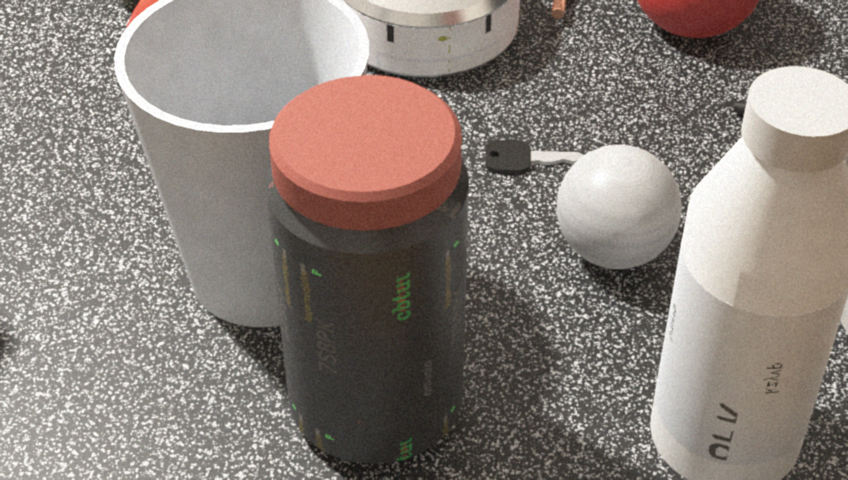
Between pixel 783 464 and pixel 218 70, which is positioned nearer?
pixel 783 464

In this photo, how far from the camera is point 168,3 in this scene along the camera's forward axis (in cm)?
49.1

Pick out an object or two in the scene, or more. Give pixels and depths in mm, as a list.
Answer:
- bottle (758,286): 404 mm
- key (521,157): 587 mm

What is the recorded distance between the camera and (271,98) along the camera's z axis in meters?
0.528

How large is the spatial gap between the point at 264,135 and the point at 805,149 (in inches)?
6.51

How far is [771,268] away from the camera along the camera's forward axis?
0.399m

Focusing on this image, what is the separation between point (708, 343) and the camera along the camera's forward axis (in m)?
0.429

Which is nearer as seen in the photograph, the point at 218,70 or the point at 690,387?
the point at 690,387

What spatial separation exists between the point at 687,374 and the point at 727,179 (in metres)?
0.073

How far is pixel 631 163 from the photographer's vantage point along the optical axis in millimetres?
518

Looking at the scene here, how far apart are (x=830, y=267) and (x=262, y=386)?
206 mm

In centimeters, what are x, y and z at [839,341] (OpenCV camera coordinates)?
(15.2, 3.7, 51.9)

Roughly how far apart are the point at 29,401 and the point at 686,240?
0.237 meters

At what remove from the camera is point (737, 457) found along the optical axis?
458 millimetres

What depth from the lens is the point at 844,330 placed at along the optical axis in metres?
0.523

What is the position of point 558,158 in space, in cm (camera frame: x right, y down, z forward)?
(5.6, -3.4, 58.7)

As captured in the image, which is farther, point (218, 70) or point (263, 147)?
point (218, 70)

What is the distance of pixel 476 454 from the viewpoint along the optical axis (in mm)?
483
